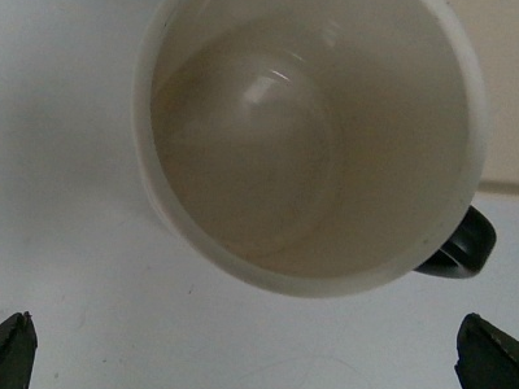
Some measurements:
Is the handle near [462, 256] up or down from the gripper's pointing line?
down
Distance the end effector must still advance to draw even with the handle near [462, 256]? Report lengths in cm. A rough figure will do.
around 5 cm
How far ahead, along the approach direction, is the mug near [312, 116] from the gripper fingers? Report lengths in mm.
around 129 mm
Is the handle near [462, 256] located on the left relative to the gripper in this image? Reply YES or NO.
NO
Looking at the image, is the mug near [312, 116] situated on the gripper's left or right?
right
